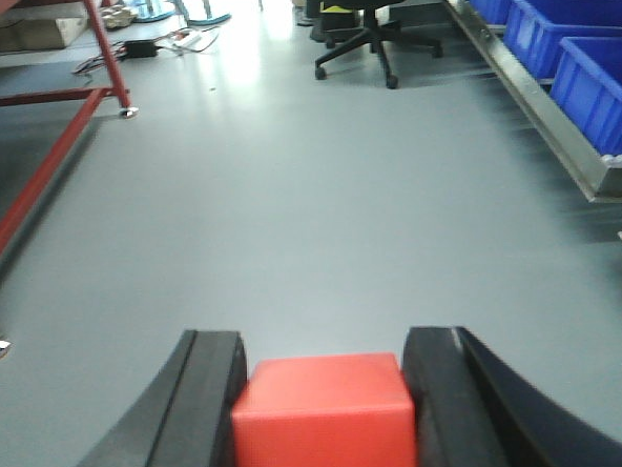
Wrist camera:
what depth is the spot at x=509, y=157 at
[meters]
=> 1.85
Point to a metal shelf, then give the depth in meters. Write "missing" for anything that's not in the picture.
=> x=539, y=113, 1.49 m
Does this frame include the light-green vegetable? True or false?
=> False.
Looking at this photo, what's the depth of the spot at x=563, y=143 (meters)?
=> 1.37
